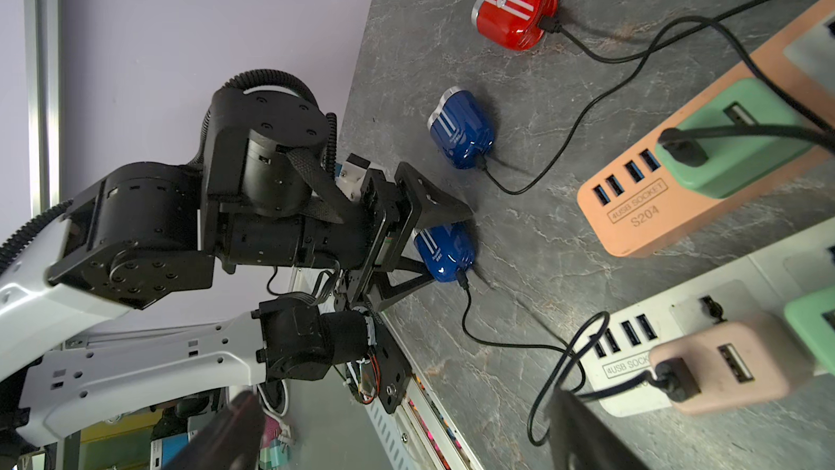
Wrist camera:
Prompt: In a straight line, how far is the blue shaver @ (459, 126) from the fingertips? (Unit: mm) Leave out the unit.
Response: 267

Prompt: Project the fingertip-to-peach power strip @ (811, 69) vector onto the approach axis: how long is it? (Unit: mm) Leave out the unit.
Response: 99

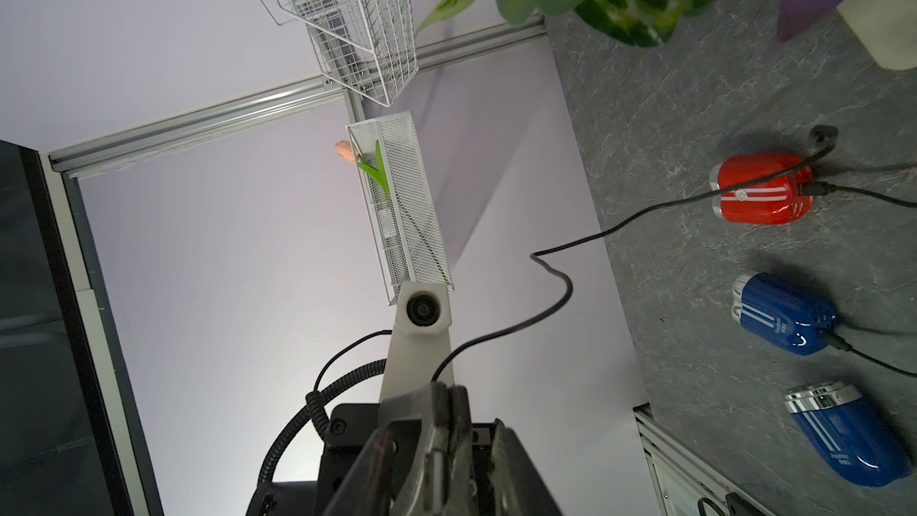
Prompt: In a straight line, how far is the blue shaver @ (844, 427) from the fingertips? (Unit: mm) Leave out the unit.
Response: 363

